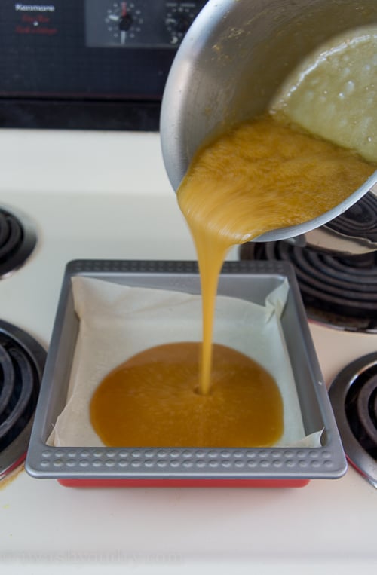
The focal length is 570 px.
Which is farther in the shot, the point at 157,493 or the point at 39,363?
the point at 39,363

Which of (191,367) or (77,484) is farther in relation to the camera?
(191,367)

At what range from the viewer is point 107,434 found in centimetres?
58

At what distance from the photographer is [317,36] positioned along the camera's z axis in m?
0.58

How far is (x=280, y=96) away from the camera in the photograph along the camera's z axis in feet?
2.05

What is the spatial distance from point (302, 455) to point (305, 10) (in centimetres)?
42

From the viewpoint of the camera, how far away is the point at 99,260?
70 centimetres

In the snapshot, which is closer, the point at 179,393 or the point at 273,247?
the point at 179,393

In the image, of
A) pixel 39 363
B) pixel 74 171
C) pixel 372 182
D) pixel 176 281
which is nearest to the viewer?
pixel 372 182

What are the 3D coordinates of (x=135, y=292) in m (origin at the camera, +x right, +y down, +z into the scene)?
(-0.07, 0.01, 0.71)

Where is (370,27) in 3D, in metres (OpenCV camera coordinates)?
(0.18, -0.26, 0.56)

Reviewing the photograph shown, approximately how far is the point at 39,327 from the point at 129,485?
0.76 ft

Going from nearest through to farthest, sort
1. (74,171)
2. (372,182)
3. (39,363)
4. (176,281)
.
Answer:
(372,182) → (39,363) → (176,281) → (74,171)

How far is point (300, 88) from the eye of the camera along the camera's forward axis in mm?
615

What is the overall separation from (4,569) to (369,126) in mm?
507

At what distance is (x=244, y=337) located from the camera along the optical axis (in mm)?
720

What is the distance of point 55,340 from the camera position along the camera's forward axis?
59cm

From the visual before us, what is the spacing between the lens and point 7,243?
2.47 ft

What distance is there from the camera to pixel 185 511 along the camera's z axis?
1.60 ft

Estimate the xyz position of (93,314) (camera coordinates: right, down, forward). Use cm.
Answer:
(-12, 3, 72)

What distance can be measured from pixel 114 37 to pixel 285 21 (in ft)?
0.93

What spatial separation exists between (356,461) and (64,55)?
24.6 inches

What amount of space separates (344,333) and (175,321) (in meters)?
0.21
